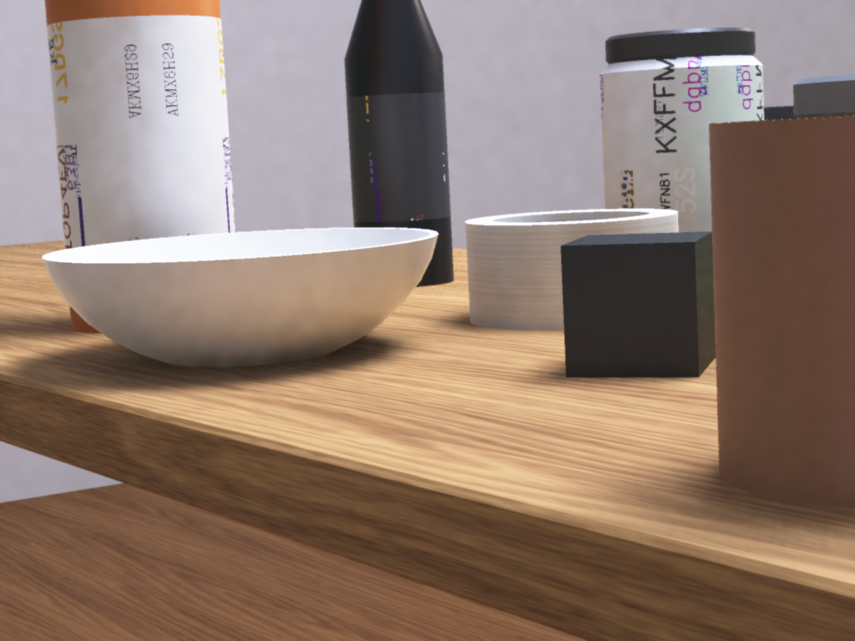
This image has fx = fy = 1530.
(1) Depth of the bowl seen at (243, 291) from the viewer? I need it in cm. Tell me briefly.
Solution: Approximately 58.2 centimeters.
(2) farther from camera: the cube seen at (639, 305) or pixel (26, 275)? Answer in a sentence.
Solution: I'd go with pixel (26, 275).
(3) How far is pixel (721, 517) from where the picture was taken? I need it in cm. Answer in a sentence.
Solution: It's about 35.1 centimeters away.
